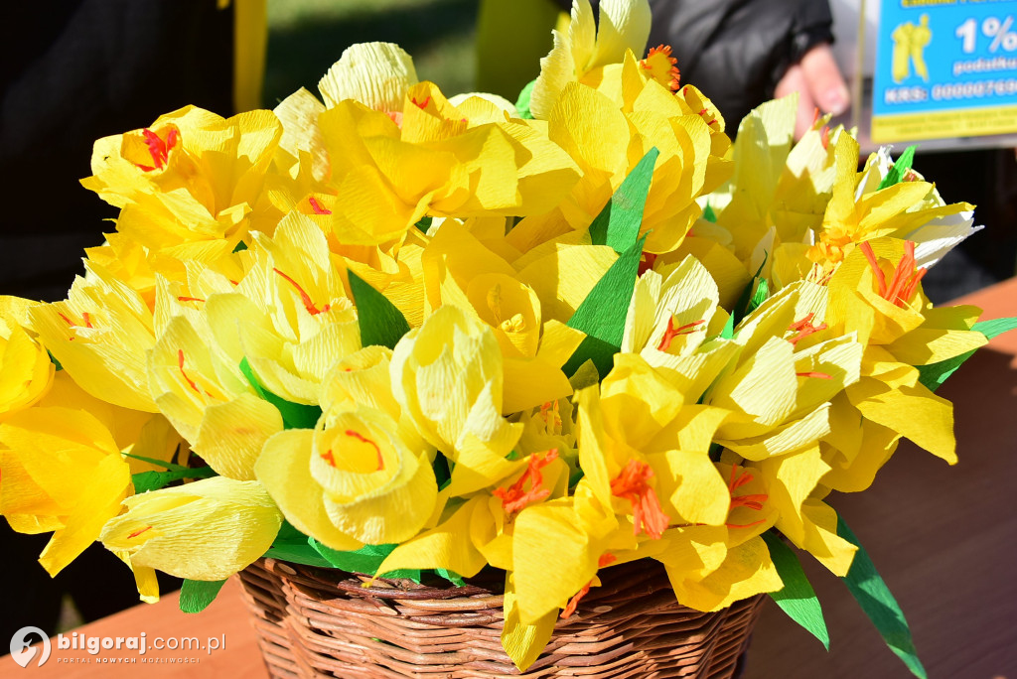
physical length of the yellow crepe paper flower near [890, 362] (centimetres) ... 11.1
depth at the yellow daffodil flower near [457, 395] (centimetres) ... 42.8
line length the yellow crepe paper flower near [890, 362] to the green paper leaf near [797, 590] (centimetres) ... 11.0
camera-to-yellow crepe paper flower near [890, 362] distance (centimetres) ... 49.5
